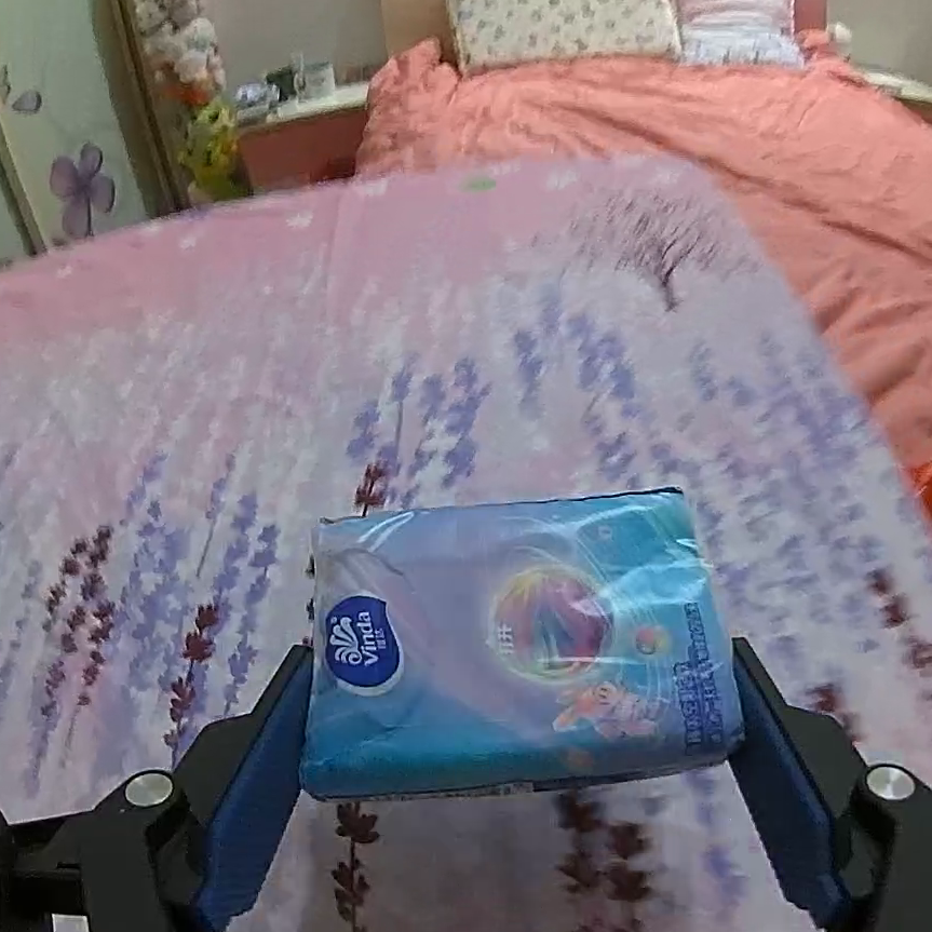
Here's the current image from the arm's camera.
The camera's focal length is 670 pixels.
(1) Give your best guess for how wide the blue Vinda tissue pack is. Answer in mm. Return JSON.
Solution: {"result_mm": 65}
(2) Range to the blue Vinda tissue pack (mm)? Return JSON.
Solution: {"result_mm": 101}
